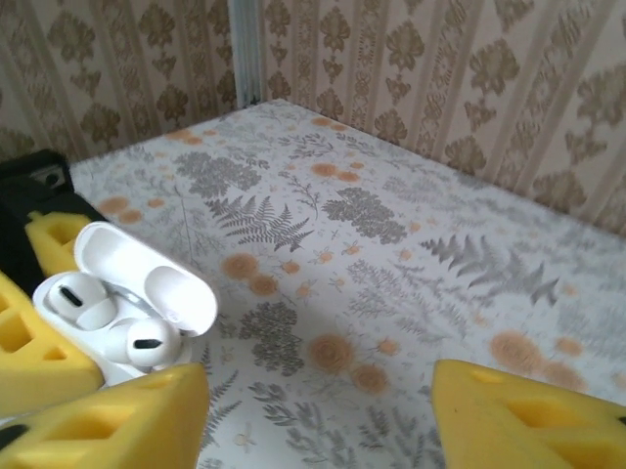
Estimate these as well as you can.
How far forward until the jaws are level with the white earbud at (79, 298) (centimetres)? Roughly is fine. 4 centimetres
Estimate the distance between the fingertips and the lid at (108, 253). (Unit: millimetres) 93 millimetres
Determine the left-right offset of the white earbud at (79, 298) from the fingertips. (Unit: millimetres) left 79 millimetres
